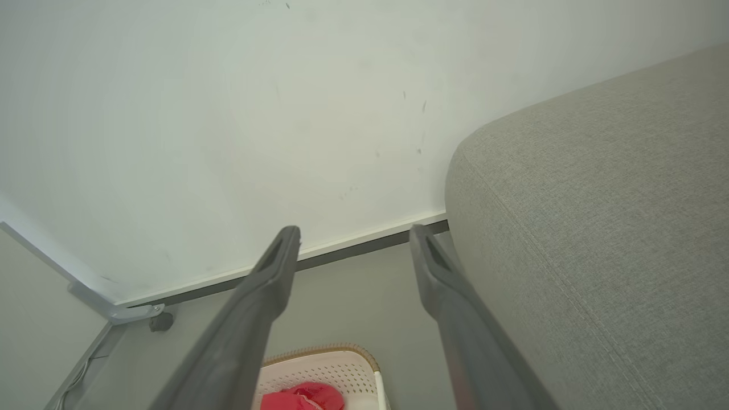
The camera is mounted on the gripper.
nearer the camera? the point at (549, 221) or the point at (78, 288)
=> point at (549, 221)
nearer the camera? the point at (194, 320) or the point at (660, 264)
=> point at (660, 264)
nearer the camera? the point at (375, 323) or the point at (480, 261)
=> point at (480, 261)
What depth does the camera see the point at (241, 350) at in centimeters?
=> 6.4
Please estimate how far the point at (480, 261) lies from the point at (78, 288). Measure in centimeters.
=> 107.9
